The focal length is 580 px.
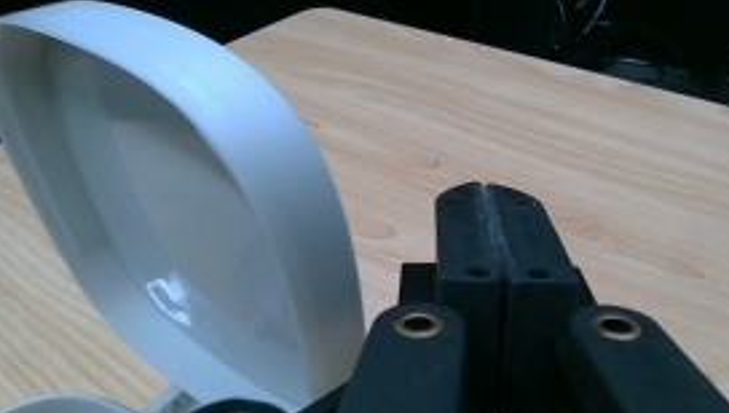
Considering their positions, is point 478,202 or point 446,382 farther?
point 478,202

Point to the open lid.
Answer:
(175, 213)

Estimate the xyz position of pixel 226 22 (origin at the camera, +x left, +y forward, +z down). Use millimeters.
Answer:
(266, 1187, -360)

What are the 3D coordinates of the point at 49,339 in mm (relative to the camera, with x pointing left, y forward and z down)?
(145, 289, 62)

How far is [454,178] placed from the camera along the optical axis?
0.350 m

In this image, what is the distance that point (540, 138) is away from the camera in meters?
0.375

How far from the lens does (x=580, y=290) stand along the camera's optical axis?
7.6cm

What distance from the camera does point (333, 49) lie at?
1.681 feet

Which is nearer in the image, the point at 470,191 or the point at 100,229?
the point at 470,191

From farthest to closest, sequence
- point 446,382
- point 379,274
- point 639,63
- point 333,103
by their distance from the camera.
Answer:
point 639,63, point 333,103, point 379,274, point 446,382

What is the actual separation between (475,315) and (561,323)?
12mm

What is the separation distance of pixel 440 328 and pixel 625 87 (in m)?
0.403

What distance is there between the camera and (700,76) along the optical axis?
1351 millimetres

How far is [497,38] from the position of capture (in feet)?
4.514

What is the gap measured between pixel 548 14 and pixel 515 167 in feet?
3.833

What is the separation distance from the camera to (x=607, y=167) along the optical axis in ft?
1.118

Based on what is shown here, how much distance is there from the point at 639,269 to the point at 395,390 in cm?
25.1

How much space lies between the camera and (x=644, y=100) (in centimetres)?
39.6
